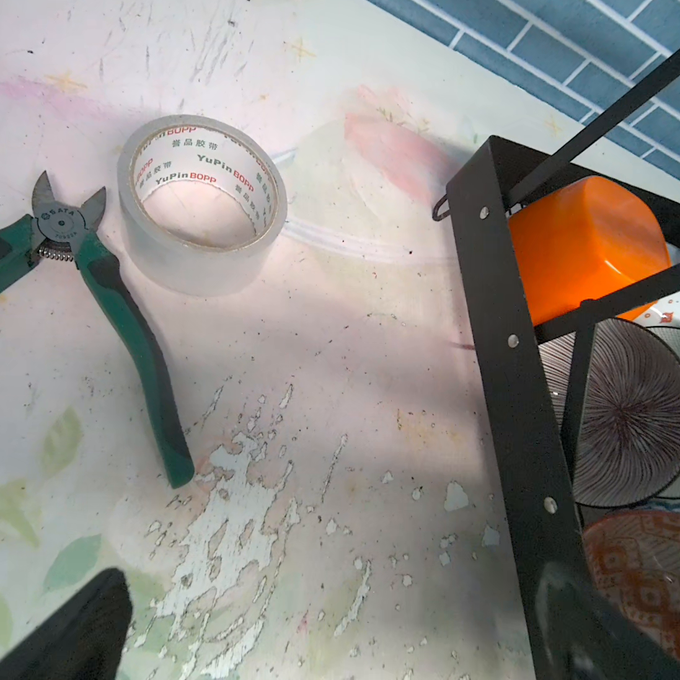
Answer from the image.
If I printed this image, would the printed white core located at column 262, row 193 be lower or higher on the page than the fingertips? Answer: In the image, the printed white core located at column 262, row 193 appears higher than the fingertips.
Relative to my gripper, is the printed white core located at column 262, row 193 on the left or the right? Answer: Easy: left.
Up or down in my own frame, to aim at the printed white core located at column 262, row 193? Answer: Go up to aim at the printed white core located at column 262, row 193.
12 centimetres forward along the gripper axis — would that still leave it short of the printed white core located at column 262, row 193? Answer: Yes
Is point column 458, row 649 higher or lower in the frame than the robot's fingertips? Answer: In the frame, point column 458, row 649 appears lower than the robot's fingertips.
